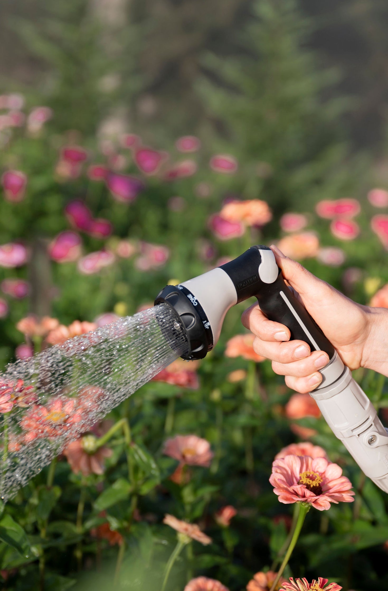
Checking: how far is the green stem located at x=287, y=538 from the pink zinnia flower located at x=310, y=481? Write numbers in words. twenty-one centimetres
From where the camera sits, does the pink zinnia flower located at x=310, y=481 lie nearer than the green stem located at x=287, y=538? yes
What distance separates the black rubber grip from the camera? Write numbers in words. seventy-four centimetres
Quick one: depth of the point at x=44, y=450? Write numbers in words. seventy-three centimetres
